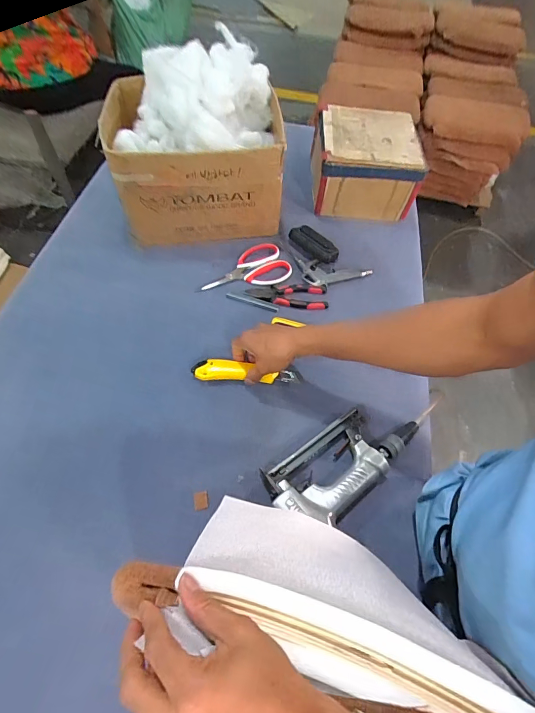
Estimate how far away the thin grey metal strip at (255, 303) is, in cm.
69.4
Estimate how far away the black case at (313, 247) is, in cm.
75.2
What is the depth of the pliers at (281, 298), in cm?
70.0
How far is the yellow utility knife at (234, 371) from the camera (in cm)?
60.5
